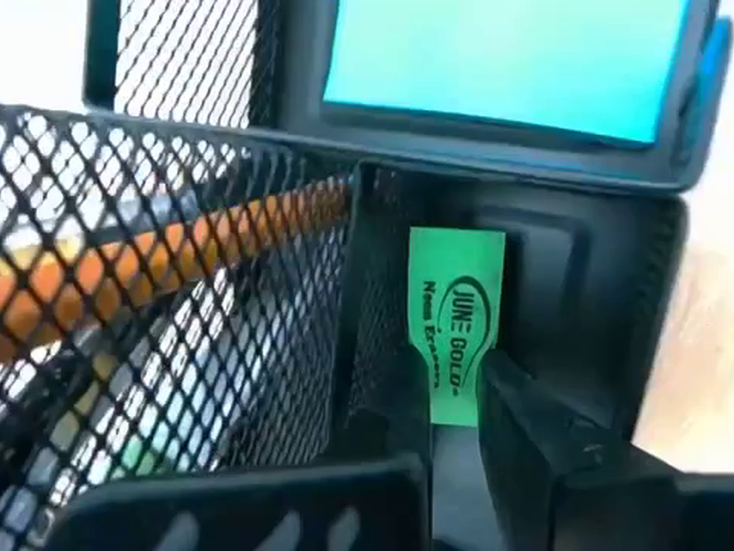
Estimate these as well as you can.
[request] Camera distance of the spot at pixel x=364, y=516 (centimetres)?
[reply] 3.5
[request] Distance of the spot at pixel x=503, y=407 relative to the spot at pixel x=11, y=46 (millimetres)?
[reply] 217
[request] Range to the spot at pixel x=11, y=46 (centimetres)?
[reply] 19.3
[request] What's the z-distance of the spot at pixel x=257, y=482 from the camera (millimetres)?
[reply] 35
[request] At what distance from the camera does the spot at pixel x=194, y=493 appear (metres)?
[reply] 0.036
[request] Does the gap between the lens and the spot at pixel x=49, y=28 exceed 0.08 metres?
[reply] Yes
